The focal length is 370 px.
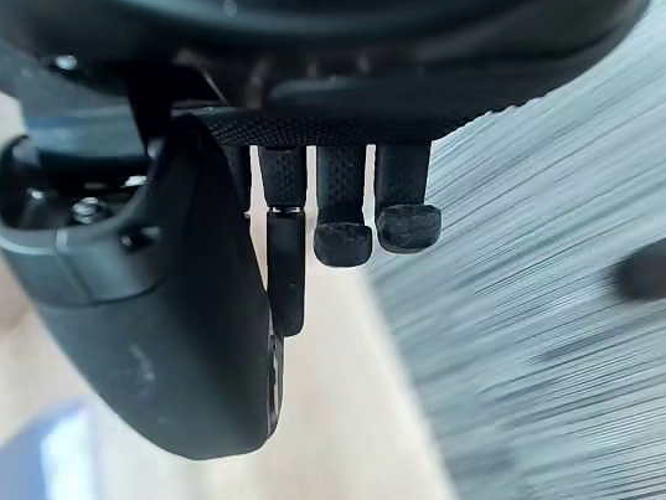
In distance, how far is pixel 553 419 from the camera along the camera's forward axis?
20.95 inches

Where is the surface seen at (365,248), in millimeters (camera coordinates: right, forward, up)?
(11, 127, 0)

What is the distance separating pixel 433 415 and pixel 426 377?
60 mm

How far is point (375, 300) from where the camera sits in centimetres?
70.0

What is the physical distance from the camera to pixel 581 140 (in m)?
0.54

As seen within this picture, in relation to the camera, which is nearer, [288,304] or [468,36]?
[468,36]

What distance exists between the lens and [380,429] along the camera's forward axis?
0.61 metres

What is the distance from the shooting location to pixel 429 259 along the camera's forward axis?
0.65 meters

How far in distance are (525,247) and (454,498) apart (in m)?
0.41

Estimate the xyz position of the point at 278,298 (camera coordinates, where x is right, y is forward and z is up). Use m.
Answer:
(-0.019, 0.131, -0.017)

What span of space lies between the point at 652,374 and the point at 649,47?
0.42 m

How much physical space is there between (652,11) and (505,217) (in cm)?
31.5

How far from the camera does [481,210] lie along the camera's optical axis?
1.986 feet

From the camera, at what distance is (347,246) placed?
0.13 m

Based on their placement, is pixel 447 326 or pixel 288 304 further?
pixel 447 326

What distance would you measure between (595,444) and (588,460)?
2.5 centimetres

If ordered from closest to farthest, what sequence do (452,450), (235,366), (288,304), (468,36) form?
1. (468,36)
2. (235,366)
3. (288,304)
4. (452,450)

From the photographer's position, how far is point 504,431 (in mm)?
566

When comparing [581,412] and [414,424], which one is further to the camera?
[414,424]

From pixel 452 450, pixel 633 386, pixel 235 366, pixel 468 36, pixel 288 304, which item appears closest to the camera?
pixel 468 36

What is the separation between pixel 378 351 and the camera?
0.67 meters

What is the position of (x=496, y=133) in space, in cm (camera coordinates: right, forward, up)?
(25.5, 60.0, 18.2)

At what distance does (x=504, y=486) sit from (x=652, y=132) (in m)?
0.53
